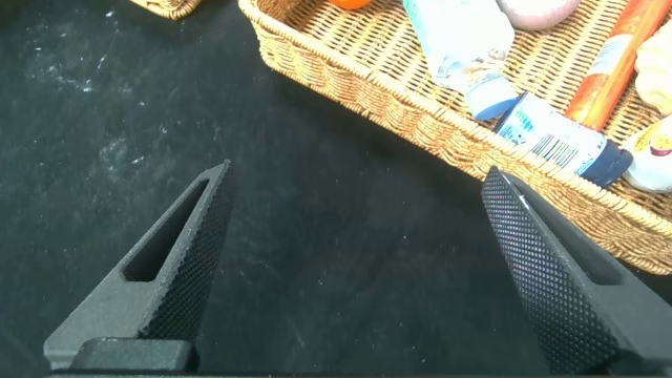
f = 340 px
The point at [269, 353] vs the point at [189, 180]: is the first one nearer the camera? Yes.
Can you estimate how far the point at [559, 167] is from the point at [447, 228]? 0.091m.
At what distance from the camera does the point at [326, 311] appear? 0.265m.
